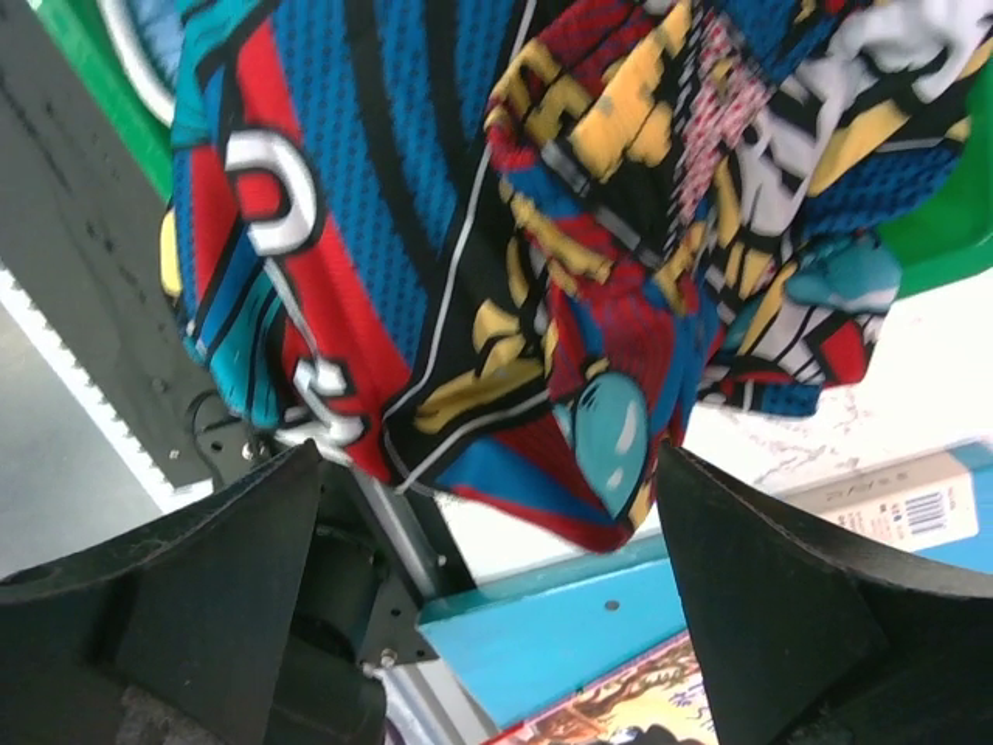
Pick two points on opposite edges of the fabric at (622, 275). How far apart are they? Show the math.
Real size ≈ 22.9 cm
Opposite edges: (163, 275), (899, 275)
Apparent size = 899 − 163 = 736 px
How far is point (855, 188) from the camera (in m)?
0.186
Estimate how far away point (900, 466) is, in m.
0.297
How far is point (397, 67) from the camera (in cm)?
13.5
